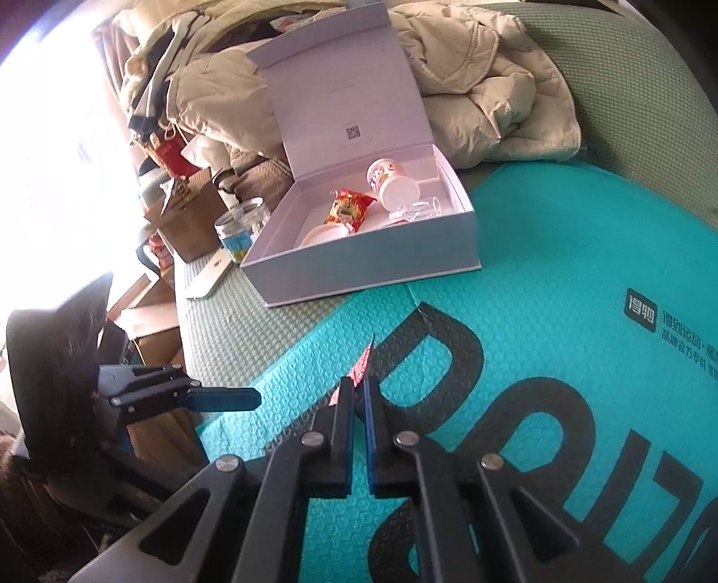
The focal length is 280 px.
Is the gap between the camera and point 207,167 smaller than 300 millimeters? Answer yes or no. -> No.
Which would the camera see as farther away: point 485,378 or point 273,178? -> point 273,178
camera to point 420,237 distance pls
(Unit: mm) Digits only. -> 212
